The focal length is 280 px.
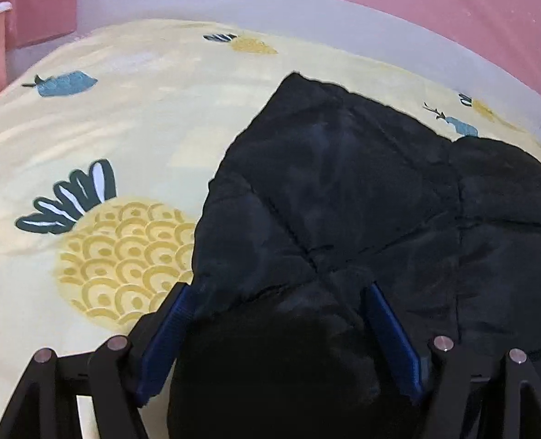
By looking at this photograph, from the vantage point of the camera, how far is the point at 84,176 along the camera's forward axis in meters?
0.214

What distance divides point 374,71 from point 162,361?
748 millimetres

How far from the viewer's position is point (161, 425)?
106 millimetres

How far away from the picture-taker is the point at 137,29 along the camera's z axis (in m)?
0.538

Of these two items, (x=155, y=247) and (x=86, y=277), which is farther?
(x=155, y=247)

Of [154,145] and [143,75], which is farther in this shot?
[143,75]

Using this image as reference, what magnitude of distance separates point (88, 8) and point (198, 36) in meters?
0.452

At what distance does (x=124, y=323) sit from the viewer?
0.460 feet

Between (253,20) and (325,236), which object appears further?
(253,20)

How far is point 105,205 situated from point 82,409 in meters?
0.153

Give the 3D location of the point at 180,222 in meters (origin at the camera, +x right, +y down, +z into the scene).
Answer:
(-0.066, 0.003, 0.202)

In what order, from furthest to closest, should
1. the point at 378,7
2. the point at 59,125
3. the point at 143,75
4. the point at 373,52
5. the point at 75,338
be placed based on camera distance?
the point at 373,52, the point at 378,7, the point at 143,75, the point at 59,125, the point at 75,338

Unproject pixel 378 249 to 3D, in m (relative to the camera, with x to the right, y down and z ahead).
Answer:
(0.053, 0.015, 0.131)

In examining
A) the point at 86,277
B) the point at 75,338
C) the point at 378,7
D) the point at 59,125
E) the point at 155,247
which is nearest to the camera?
the point at 75,338

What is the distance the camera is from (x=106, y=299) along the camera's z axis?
14.5 cm

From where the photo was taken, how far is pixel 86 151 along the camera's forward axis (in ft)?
0.775

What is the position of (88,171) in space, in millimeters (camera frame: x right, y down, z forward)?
(-170, -43, 220)

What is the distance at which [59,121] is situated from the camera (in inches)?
10.34

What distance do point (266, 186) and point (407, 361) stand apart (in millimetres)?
103

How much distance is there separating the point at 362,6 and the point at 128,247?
0.779 meters

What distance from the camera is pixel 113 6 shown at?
1.830ft

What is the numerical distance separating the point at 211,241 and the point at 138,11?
839mm

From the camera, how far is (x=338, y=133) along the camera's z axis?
152 millimetres
